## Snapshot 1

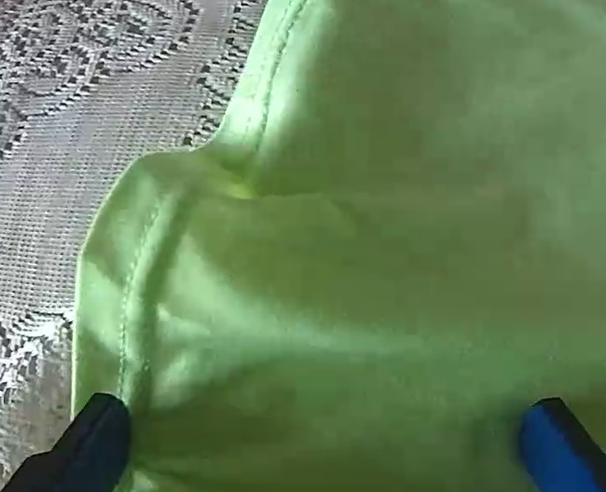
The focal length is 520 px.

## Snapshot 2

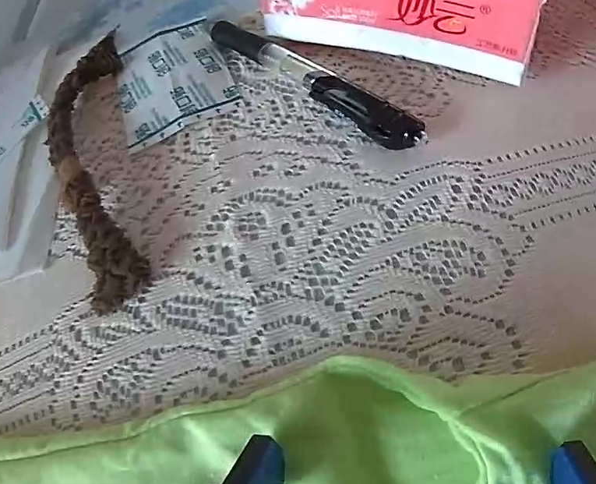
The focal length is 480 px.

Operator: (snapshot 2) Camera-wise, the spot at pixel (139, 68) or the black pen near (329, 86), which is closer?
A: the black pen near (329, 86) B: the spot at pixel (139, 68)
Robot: A
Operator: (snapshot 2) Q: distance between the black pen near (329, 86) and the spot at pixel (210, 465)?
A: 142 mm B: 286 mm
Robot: A
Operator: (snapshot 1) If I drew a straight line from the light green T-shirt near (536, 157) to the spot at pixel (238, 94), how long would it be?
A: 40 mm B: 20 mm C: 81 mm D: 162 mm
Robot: C
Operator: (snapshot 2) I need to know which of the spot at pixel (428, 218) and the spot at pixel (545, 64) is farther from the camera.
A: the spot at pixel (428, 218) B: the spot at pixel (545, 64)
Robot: B
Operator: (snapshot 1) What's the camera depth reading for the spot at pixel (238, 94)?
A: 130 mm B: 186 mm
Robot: A
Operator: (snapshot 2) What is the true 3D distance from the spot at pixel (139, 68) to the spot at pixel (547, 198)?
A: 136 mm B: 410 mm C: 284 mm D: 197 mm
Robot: D
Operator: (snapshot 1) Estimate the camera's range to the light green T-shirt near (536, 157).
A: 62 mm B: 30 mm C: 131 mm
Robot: C
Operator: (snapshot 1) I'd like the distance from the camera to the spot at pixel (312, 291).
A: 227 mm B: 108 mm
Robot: B
